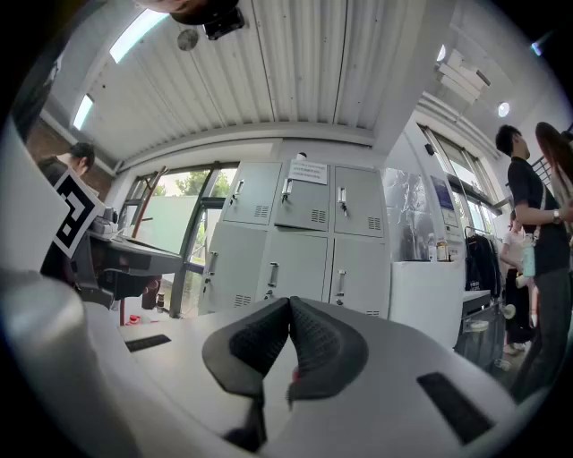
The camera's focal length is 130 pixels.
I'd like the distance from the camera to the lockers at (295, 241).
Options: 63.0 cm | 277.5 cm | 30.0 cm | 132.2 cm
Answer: 63.0 cm
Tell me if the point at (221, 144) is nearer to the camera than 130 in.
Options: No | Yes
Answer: Yes
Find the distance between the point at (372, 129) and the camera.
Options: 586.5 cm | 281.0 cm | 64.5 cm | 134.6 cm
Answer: 134.6 cm
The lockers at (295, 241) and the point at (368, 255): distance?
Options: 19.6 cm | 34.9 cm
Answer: 34.9 cm
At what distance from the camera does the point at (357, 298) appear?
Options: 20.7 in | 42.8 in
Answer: 20.7 in
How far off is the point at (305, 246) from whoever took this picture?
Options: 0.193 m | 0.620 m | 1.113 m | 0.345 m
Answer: 0.620 m
